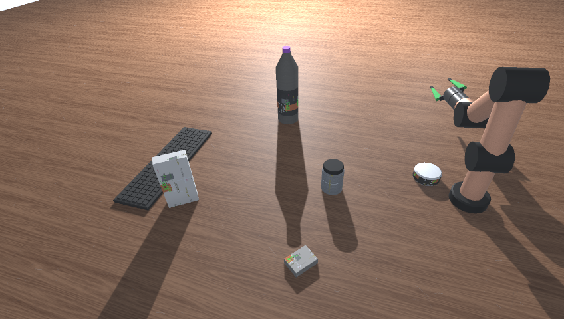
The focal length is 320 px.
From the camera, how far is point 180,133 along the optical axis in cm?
128.6

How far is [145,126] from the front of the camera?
136.9 cm

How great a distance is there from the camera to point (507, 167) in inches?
32.75

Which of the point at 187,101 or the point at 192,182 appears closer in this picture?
the point at 192,182

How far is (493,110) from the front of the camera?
799mm

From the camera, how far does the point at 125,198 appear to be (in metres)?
1.015

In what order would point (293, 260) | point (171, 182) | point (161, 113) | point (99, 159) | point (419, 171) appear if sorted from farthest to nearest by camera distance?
1. point (161, 113)
2. point (99, 159)
3. point (419, 171)
4. point (171, 182)
5. point (293, 260)

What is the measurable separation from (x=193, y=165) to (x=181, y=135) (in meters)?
0.185

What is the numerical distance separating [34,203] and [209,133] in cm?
62.1

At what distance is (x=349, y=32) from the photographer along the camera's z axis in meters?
2.204

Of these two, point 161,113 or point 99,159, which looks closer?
point 99,159

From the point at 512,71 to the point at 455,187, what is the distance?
1.247 feet

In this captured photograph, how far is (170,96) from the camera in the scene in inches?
61.89

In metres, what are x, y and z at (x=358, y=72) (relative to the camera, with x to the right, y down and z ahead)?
(0.408, -0.466, 1.707)

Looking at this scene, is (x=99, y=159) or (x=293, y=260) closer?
(x=293, y=260)

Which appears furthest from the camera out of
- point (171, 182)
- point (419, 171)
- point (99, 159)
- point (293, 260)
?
point (99, 159)

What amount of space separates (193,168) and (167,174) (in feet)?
0.729

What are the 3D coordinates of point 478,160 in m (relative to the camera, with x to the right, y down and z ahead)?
(0.516, 0.003, 0.835)

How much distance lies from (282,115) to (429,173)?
0.602 m

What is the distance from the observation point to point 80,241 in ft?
2.988

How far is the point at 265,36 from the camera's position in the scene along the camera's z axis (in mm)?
2202

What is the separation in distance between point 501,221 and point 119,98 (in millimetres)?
1656

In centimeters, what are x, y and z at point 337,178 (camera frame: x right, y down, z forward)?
(16.8, 5.7, 96.5)
